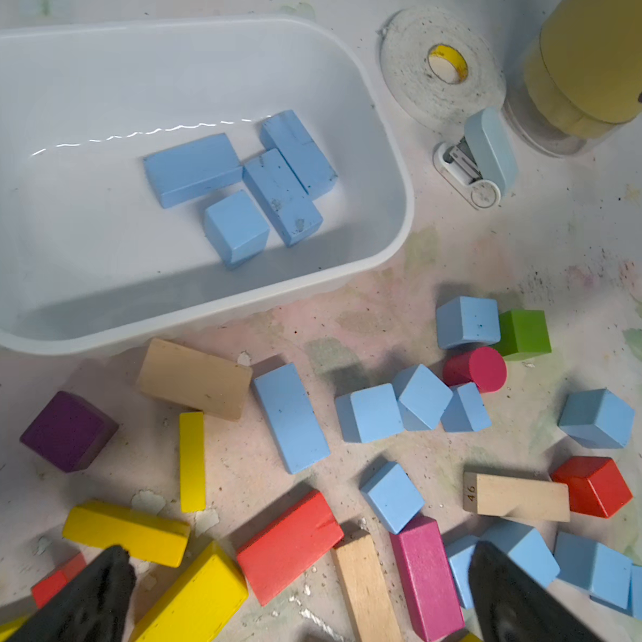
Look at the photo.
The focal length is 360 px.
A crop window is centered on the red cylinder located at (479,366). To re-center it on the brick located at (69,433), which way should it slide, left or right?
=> left
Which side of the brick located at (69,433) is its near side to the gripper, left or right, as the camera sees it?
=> right
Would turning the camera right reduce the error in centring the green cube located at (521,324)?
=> yes
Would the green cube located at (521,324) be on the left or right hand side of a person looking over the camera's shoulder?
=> right
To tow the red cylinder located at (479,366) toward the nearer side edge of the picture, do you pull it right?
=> yes
